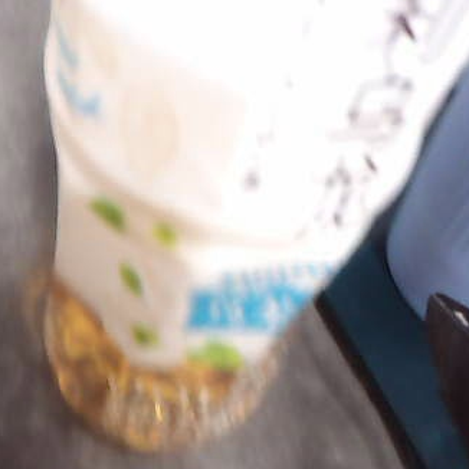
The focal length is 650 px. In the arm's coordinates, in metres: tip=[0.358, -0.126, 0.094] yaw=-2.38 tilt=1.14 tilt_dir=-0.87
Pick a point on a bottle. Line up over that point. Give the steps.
Bottle: pixel (205, 117)
Where the gripper would land: (187, 333)
Offset right in the picture ≈ -0.006 m (as if seen from straight overhead; perspective puts the point's pixel right of the landing spot)
Offset up in the picture ≈ -0.006 m (as if seen from straight overhead; perspective puts the point's pixel above the landing spot)
Picture right, in the arm's axes = (cos(yaw), sin(yaw)) = (cos(-2.38), sin(-2.38)) = (-0.724, -0.690)
Picture up, in the arm's axes = (-sin(yaw), cos(yaw)) = (0.690, -0.724)
Move = offset right × picture right + offset up × picture up = -0.006 × (-0.724, -0.690) + (-0.006) × (0.690, -0.724) = (0.000, 0.008) m
Target = tip + move = (0.358, -0.126) + (0.000, 0.008) = (0.358, -0.118) m
Distance to move = √(0.000² + 0.008²) = 0.008 m
Already lined up (within 0.02 m)? 0.008 < 0.02, so yes
